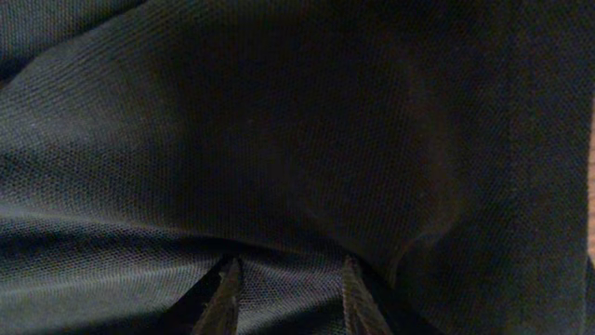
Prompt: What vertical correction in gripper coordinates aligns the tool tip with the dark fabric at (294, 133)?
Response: up 4.2 cm

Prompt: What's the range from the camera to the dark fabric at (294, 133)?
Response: 9.2 cm

